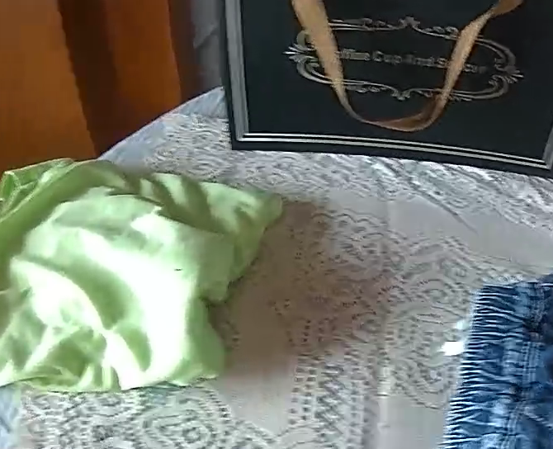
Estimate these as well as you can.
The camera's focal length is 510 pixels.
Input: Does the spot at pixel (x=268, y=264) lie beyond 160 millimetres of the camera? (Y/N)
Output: Y
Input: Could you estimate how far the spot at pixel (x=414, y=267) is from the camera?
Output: around 306 millimetres
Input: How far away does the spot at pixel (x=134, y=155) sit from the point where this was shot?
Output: around 439 millimetres
